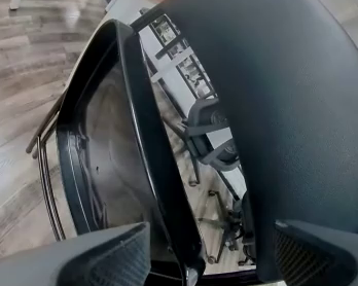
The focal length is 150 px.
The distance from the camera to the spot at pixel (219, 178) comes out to 1.72 meters.
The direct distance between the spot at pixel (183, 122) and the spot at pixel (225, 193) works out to 0.95 meters.
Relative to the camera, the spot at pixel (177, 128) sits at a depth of 1.28 meters.
